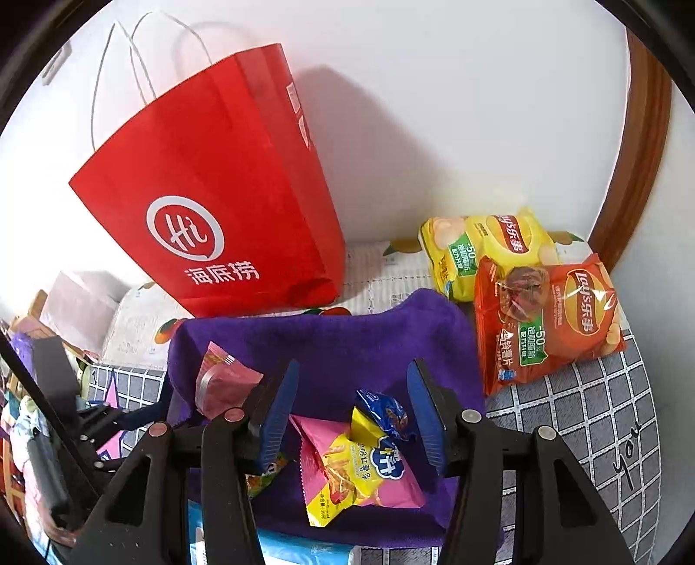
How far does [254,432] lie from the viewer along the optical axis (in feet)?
0.227

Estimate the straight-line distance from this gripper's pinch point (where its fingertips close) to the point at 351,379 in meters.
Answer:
0.132

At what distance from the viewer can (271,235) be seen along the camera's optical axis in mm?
214

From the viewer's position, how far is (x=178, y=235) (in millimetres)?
206

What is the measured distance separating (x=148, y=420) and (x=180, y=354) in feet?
0.335

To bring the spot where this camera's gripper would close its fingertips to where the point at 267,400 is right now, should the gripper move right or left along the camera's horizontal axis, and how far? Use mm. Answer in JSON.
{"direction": "left", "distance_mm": 30}

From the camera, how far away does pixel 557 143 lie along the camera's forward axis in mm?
230

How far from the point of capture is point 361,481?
150 mm

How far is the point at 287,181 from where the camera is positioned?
175mm

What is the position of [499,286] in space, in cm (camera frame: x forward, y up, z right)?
(21.2, 0.8, 13.0)

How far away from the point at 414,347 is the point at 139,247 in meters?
0.306

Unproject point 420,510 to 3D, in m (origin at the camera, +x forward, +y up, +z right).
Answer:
(0.160, -0.175, 0.055)

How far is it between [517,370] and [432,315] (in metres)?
0.096

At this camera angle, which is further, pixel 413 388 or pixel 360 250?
pixel 360 250

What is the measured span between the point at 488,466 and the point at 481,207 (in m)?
0.352

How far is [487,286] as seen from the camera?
22.7 centimetres

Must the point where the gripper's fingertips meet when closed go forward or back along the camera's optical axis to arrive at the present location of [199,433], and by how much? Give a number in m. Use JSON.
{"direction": "back", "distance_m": 0.062}

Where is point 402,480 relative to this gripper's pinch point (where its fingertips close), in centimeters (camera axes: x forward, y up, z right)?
(3.0, -9.9, 3.6)

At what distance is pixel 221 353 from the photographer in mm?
244

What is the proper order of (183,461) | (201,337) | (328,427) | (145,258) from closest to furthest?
(183,461), (328,427), (145,258), (201,337)

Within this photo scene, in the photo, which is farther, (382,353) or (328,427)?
(382,353)

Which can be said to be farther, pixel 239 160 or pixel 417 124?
pixel 417 124

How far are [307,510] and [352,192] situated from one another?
1.112 feet

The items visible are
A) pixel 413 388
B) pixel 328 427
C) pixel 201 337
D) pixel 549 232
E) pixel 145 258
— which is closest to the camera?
pixel 413 388

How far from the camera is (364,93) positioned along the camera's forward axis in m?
0.216

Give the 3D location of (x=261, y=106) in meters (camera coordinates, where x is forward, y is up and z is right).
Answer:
(0.131, 0.119, -0.058)

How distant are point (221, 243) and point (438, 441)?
0.735ft
